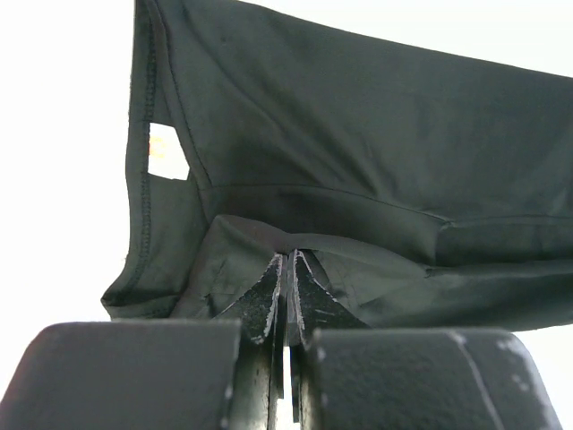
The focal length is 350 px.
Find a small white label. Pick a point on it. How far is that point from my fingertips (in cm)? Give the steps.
Where the fingertips would meet: pixel (287, 260), depth ≈ 14.9 cm
Small white label: pixel (167, 163), depth ≈ 21.5 cm
Ahead = object depth - fingertip depth = 21.5 - 14.9 = 6.6 cm
Right of the fingertips ≈ -7.4 cm
Down from the fingertips ≈ -5.1 cm
Distance = √(ahead² + right² + down²) = √(6.6² + (-7.4)² + (-5.1)²) = 11.2 cm
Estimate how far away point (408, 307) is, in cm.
29.4
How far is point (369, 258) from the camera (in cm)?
25.5
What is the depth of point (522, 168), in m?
0.28
